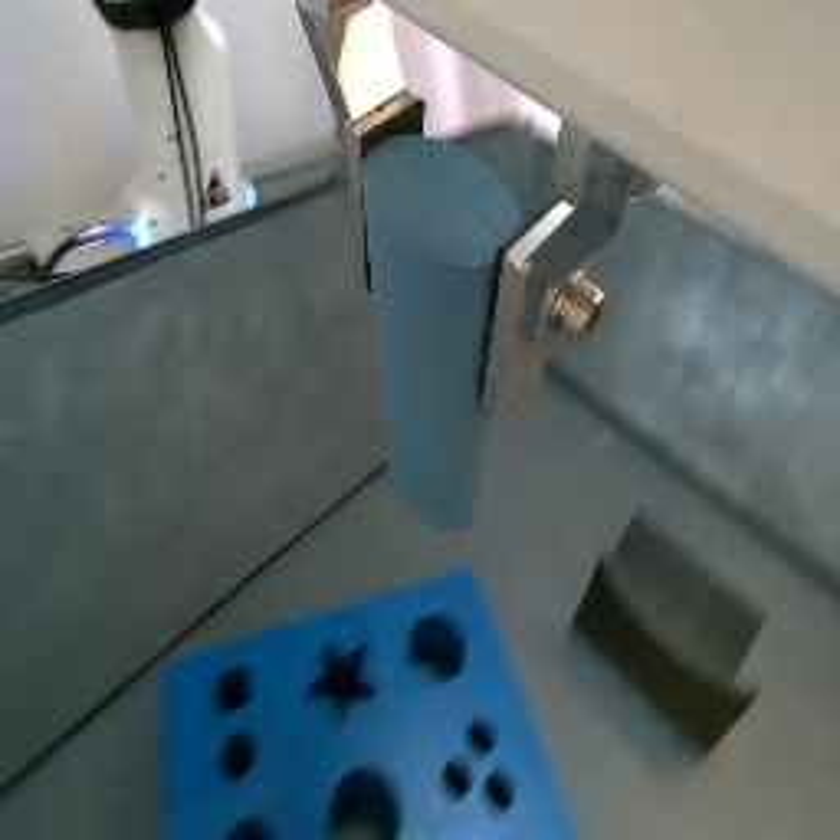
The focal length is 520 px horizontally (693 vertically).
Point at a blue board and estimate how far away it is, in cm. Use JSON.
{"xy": [408, 710], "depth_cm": 33.8}
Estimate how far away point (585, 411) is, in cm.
61.9
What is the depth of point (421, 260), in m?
0.110
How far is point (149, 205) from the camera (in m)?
0.597
